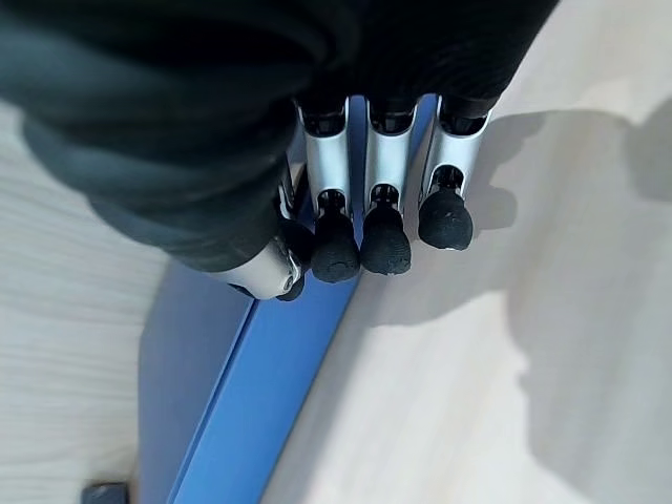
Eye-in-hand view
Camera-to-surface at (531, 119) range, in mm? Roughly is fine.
155

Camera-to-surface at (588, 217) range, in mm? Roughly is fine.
128

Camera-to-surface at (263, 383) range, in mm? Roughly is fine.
170

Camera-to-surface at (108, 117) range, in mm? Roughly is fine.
42

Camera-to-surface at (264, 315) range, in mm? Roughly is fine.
150

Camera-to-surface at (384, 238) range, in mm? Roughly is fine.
111

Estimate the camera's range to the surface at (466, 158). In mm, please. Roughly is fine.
116

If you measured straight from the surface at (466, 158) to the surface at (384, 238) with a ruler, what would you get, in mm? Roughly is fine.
41

